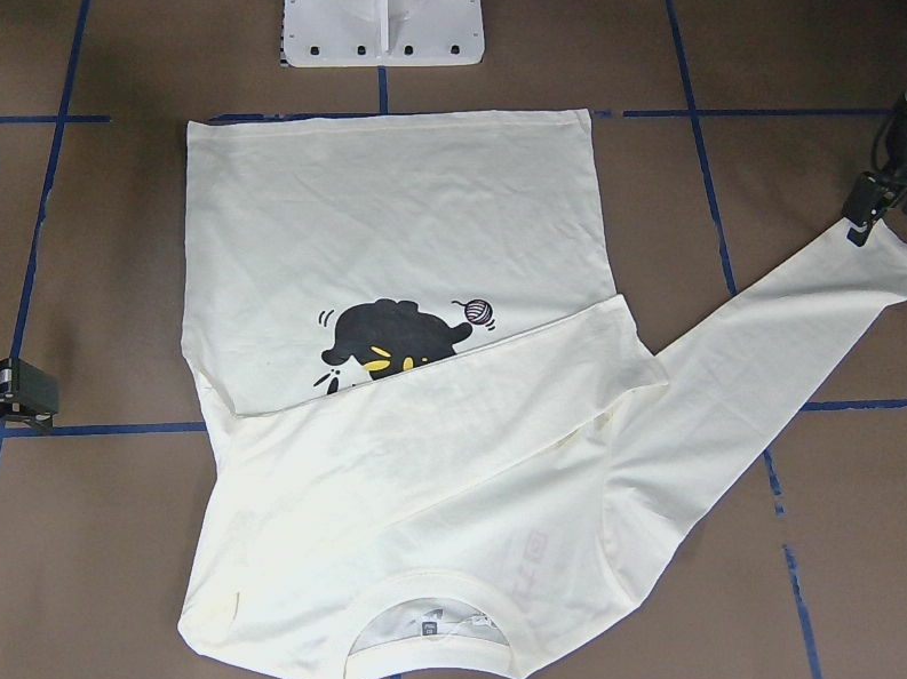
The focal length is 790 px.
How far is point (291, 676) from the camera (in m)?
0.72
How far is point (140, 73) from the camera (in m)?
1.01
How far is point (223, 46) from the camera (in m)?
1.03
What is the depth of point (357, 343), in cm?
86.0
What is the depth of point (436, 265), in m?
0.91
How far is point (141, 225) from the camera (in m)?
0.92
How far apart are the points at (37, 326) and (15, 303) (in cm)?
4.3
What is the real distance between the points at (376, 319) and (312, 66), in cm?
36.9
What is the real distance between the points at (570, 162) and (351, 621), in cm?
58.4
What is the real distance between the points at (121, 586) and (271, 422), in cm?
20.7
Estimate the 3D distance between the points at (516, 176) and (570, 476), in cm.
37.2
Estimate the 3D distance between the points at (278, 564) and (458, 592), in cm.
17.6
